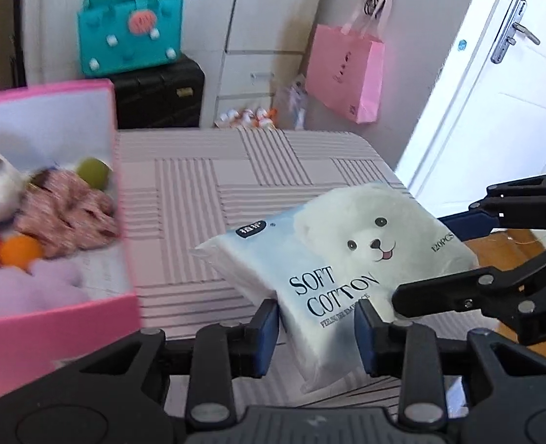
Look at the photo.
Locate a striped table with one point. (215, 195)
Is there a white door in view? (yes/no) yes
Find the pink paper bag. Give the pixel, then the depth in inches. (347, 73), 41 inches
